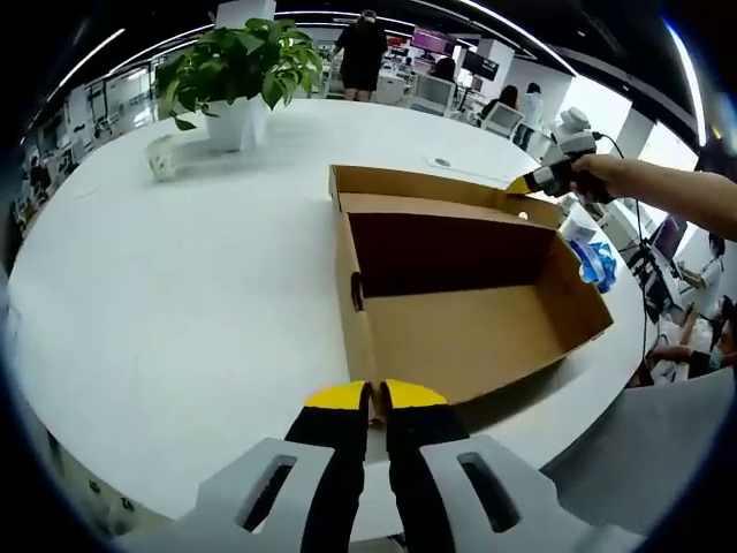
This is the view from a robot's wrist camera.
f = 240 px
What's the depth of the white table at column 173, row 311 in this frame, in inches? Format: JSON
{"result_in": 7.6}

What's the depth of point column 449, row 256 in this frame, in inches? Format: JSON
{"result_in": 9.9}

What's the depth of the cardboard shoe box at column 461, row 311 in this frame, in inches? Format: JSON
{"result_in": 10.2}

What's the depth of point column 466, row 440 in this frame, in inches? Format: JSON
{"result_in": 2.3}

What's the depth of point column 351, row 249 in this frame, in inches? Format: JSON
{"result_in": 6.4}

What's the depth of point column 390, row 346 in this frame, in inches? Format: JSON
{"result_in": 8.7}

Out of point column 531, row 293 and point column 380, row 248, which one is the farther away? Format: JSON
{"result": "point column 531, row 293"}

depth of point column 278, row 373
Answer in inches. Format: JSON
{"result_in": 7.4}

